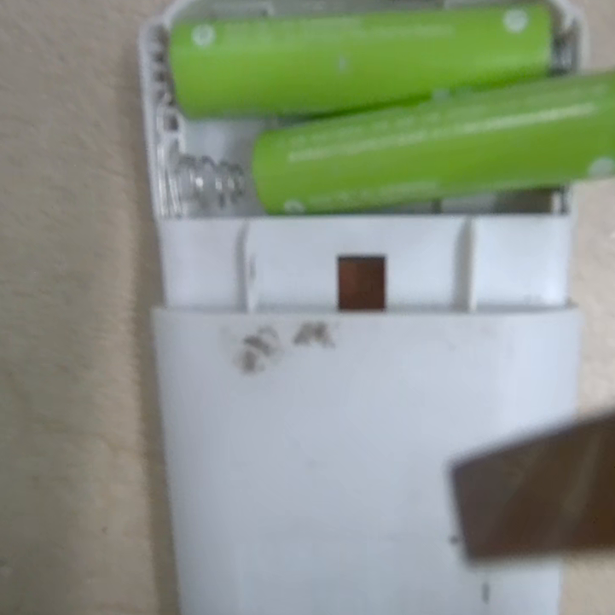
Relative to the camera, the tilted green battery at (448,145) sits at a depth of 6.2 cm.
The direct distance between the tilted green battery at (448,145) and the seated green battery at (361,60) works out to 1.4 cm.
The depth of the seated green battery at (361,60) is 6.5 cm.
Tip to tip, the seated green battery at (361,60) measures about 4.3 cm.
